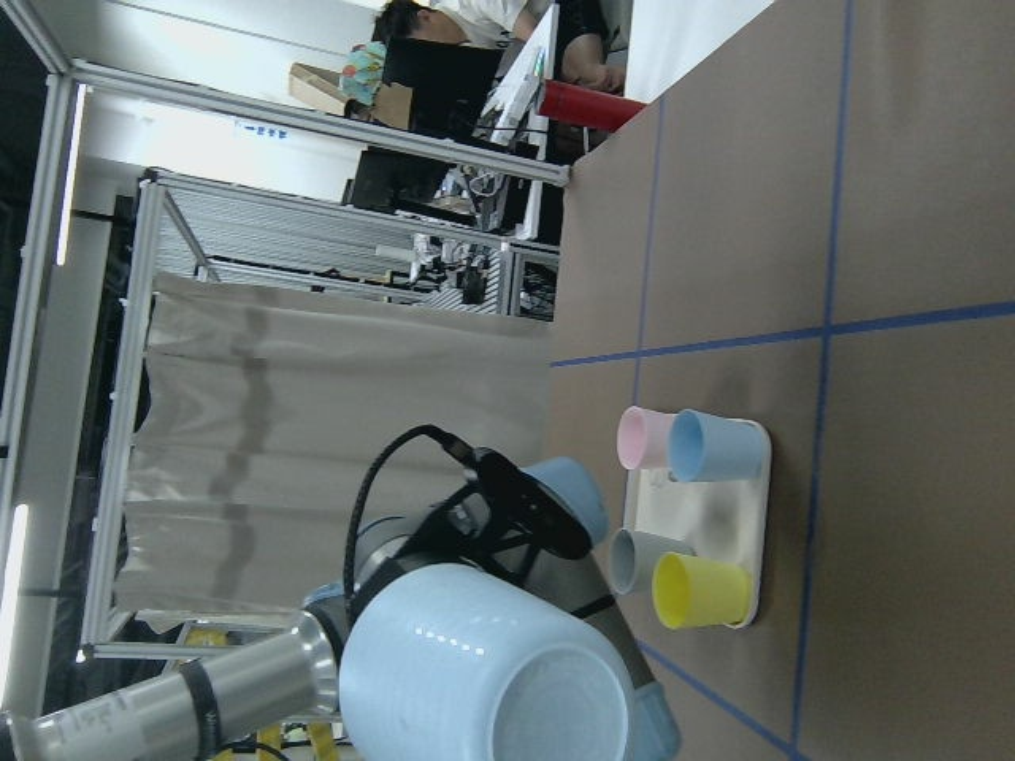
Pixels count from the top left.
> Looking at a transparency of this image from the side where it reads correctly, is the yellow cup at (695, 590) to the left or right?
Right
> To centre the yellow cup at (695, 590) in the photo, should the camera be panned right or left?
Right
